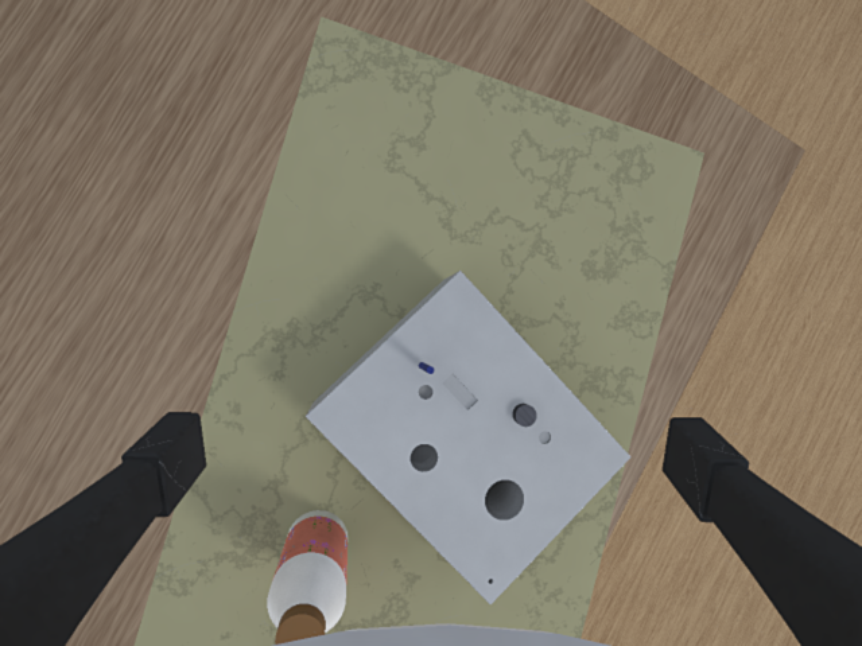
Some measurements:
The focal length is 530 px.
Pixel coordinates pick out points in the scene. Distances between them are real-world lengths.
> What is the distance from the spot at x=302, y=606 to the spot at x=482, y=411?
~0.185 m
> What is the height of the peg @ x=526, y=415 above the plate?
~0.009 m
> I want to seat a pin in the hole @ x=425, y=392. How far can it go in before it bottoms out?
~0.007 m
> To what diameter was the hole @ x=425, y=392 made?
~0.012 m
